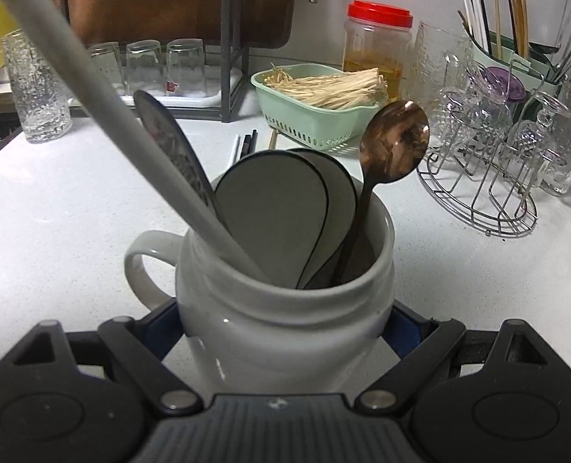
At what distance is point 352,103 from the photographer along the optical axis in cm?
33.7

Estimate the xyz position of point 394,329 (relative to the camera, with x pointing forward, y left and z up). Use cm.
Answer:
(10.8, -3.7, -3.3)

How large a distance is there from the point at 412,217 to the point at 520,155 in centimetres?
17.9

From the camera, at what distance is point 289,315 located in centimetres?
9.0

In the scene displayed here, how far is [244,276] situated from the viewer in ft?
0.291

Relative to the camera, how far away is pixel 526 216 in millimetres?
331

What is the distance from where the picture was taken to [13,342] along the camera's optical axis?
0.174 metres

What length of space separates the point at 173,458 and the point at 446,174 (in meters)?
0.405

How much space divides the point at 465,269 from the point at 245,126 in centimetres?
30.0

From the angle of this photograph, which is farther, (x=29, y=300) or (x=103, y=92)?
(x=29, y=300)

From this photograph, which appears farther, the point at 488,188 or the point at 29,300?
the point at 488,188

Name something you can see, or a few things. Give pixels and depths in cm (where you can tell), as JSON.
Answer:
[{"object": "red-lidded jar", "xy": [379, 44], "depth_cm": 38.8}, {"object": "brown metal spoon", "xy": [395, 139], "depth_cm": 10.2}, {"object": "white ceramic mug", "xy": [283, 312], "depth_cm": 9.0}, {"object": "chopstick holder", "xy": [502, 44], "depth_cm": 38.2}, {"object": "dark patterned spoon", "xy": [168, 144]}, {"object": "long white utensil handle", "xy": [91, 93], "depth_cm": 4.8}]

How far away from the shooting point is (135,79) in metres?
0.423

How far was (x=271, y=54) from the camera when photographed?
50.1cm

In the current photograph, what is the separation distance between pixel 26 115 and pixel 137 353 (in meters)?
0.442

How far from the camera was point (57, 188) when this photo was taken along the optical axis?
11.63 inches

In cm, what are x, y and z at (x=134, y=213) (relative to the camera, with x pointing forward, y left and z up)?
(28.1, 13.5, 1.6)
